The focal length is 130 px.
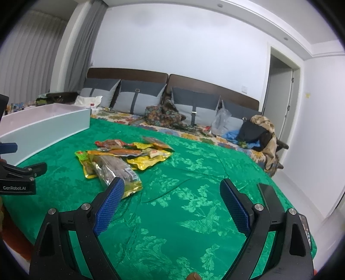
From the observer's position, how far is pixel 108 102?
4.901 feet

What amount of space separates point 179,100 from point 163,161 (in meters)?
1.14

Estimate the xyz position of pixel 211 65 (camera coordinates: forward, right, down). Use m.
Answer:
(1.474, 0.533, -1.017)

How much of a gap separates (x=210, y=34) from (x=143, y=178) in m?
2.01

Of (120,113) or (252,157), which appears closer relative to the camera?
(252,157)

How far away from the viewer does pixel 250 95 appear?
151.8 cm

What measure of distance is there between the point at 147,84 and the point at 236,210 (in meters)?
1.60

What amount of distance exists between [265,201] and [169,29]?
2.10m

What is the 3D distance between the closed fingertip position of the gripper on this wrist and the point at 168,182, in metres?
0.21

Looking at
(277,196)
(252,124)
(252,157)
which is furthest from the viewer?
(252,124)

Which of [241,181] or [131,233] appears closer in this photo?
[131,233]

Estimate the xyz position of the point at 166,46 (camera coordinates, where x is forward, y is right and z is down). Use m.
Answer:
(1.456, -0.056, -1.307)

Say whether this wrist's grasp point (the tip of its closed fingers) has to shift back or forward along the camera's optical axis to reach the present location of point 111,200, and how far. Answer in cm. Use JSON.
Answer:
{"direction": "back", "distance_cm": 4.8}

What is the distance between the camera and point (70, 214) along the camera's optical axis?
0.06 metres

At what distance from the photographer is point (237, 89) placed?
5.000 ft

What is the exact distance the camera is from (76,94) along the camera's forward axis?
5.001 feet

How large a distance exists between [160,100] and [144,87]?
10.02 inches

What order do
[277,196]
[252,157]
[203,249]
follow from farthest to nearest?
[252,157], [277,196], [203,249]

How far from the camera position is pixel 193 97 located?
1.44 m

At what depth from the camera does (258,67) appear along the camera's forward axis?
1382 mm

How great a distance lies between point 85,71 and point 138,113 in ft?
4.31

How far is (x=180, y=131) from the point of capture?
1170mm

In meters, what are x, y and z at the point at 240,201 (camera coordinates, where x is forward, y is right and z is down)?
(0.073, 0.046, 0.039)

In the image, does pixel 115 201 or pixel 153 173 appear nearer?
pixel 115 201

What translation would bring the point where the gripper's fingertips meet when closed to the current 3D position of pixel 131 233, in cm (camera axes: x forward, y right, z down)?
(4.0, -6.4, 10.8)

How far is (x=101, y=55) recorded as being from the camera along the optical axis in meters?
1.55

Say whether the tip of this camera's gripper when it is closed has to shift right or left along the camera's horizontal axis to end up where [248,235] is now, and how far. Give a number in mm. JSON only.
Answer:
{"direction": "right", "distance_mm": 42}
